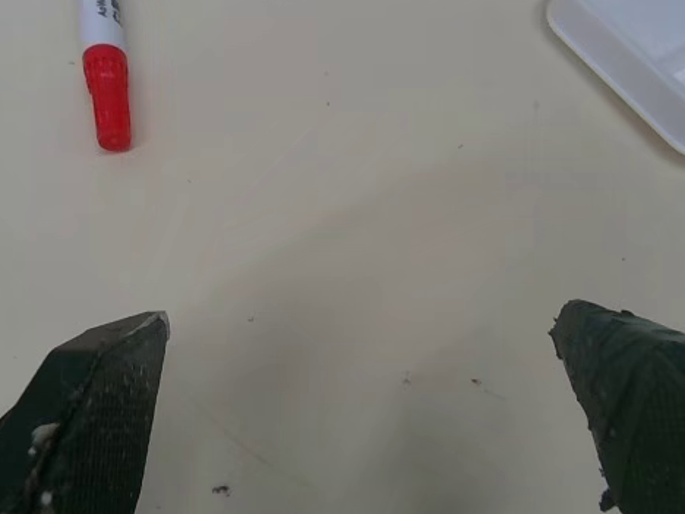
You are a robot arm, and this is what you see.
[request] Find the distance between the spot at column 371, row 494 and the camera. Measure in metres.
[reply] About 0.133 m from the camera.
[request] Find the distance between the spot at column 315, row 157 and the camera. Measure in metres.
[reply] About 0.174 m from the camera.
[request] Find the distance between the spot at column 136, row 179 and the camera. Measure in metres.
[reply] About 0.165 m from the camera.
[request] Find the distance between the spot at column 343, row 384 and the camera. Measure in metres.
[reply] About 0.145 m from the camera.
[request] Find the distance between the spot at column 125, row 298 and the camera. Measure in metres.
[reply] About 0.148 m from the camera.
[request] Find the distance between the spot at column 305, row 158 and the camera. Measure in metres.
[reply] About 0.174 m from the camera.
